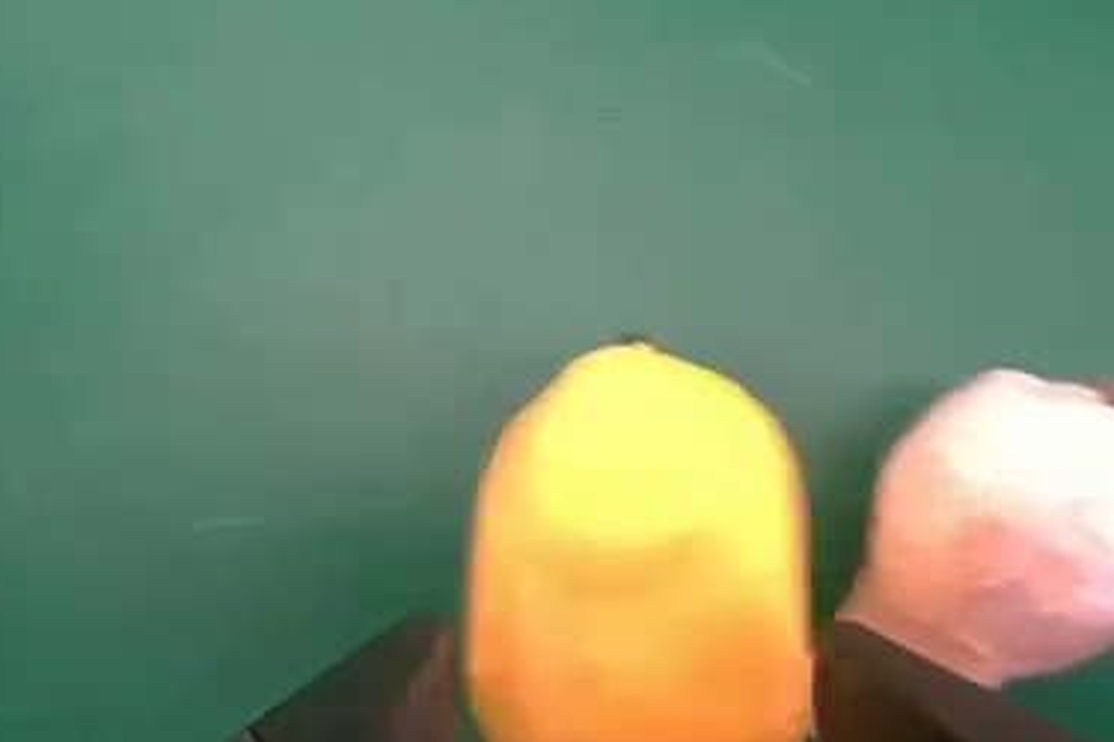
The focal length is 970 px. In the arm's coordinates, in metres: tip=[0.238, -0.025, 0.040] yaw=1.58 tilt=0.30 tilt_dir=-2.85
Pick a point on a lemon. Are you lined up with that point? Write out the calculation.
Lemon: pixel (637, 601)
Going straight down, the gripper lands at: (645, 650)
Error right in the image ≈ -0.001 m
Error up in the image ≈ 0.006 m
Image right, in the arm's axes = (cos(yaw), sin(yaw)) = (cos(1.58), sin(1.58)) = (-0.009, 1.000)
Image up, in the arm's axes = (-sin(yaw), cos(yaw)) = (-1.000, -0.009)
Move = error right × image right + error up × image up = -0.001 × (-0.009, 1.000) + 0.006 × (-1.000, -0.009) = (-0.006, -0.001) m
New position = tip + move = (0.238, -0.025) + (-0.006, -0.001) = (0.232, -0.026) m
Distance to move = √((-0.006)² + (-0.001)²) = 0.006 m
Lined up (within 0.02 m)? 0.006 < 0.02, so yes
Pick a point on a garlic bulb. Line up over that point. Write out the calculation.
Garlic bulb: pixel (1032, 526)
Going straight down, the gripper lands at: (645, 650)
Error right in the image ≈ 0.048 m
Error up in the image ≈ 0.013 m
Image right, in the arm's axes = (cos(yaw), sin(yaw)) = (cos(1.58), sin(1.58)) = (-0.009, 1.000)
Image up, in the arm's axes = (-sin(yaw), cos(yaw)) = (-1.000, -0.009)
Move = error right × image right + error up × image up = 0.048 × (-0.009, 1.000) + 0.013 × (-1.000, -0.009) = (-0.013, 0.048) m
New position = tip + move = (0.238, -0.025) + (-0.013, 0.048) = (0.225, 0.023) m
Distance to move = √((-0.013)² + 0.048²) = 0.050 m
Already lined up (within 0.02 m)? 0.050 ≥ 0.02, so no
